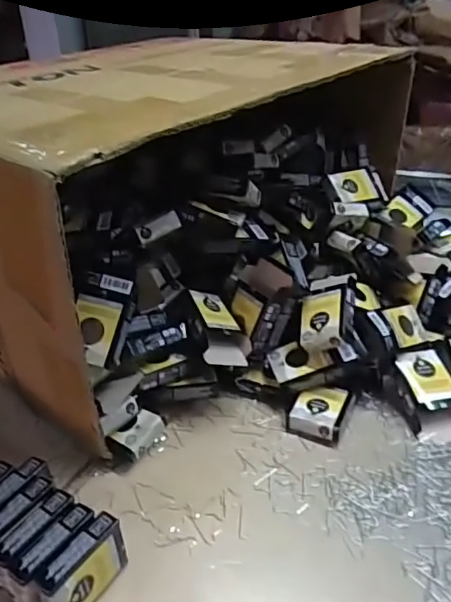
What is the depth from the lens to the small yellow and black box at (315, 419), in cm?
55.0
